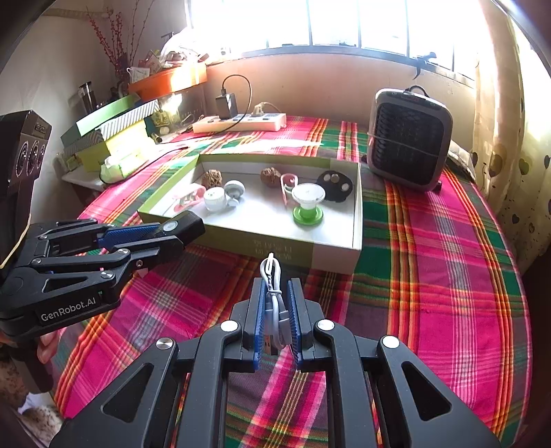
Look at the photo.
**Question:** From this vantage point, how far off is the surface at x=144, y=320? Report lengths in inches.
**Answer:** Approximately 6.2 in.

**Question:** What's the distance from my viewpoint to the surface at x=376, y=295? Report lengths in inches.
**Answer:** Approximately 6.2 in.

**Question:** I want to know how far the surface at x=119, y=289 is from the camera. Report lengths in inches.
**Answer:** Approximately 3.4 in.

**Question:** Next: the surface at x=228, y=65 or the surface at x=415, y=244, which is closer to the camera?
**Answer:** The surface at x=415, y=244.

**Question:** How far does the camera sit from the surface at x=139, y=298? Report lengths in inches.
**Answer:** Approximately 6.8 in.

